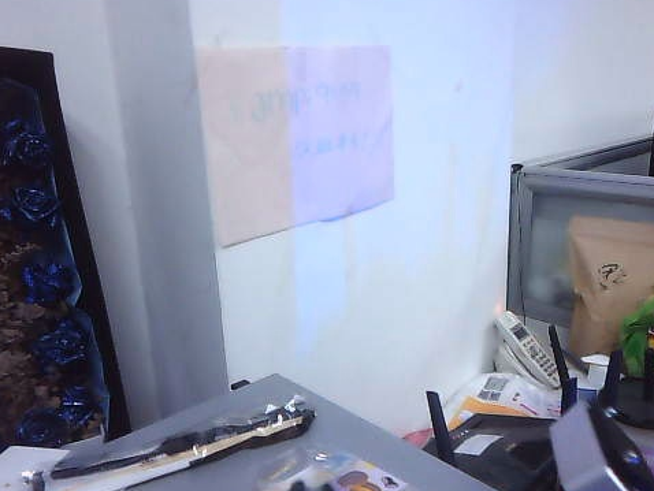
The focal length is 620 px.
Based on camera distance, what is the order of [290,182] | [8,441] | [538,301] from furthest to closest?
1. [538,301]
2. [290,182]
3. [8,441]

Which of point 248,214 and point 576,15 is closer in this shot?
point 248,214

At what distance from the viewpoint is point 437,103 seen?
2.977ft

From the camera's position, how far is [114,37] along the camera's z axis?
76.2cm

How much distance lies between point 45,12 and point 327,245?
1.367ft

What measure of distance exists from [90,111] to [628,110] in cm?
146.8

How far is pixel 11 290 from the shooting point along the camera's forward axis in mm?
655

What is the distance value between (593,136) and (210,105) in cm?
123.4

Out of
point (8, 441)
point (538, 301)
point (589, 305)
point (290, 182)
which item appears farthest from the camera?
point (538, 301)

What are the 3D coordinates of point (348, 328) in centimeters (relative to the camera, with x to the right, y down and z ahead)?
(3.0, 11.6, 86.3)

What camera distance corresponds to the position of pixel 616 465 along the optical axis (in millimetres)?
266

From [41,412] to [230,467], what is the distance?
0.26m

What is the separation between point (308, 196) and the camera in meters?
0.77

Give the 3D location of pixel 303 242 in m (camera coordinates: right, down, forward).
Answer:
(-0.030, -0.003, 0.780)

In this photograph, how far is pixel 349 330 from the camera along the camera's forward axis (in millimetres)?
866

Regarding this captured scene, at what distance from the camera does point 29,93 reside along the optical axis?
65.5 centimetres

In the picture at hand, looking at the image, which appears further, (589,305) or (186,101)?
(589,305)

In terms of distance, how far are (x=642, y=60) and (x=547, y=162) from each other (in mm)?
637

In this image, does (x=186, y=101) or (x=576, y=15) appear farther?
(x=576, y=15)

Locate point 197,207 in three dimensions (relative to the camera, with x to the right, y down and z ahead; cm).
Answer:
(-14.3, -4.3, 70.5)

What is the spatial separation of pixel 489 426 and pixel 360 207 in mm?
399

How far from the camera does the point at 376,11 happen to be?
31.40 inches

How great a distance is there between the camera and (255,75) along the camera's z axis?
2.272ft
